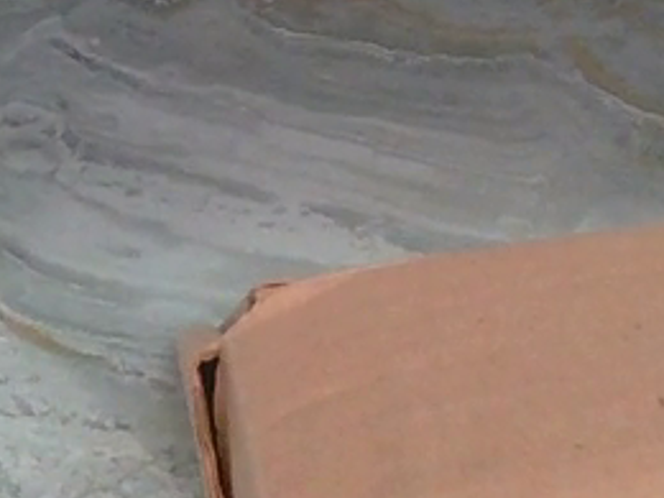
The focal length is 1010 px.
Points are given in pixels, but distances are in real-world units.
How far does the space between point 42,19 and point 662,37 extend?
13.5 cm

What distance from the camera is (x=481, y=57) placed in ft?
0.722

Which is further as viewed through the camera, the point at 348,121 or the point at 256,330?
the point at 348,121

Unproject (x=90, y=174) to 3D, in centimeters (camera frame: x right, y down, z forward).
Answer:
(-4.9, -1.5, 19.9)

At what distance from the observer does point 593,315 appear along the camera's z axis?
0.098 m

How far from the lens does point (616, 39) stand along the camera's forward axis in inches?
8.95

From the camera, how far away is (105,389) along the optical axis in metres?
0.194

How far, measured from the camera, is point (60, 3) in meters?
0.202

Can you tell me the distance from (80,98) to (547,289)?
0.420ft

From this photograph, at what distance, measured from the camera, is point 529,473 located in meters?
0.083

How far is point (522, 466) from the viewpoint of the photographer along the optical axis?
8.4 centimetres

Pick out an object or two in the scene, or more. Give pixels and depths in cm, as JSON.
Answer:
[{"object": "box", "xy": [634, 381], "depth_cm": 9.2}]

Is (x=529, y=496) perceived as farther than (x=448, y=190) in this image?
No

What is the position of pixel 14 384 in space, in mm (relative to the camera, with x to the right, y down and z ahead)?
(-62, 26, 191)

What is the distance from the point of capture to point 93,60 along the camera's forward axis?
20.2cm

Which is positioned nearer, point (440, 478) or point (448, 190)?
point (440, 478)

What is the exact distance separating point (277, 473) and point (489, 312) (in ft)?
0.091
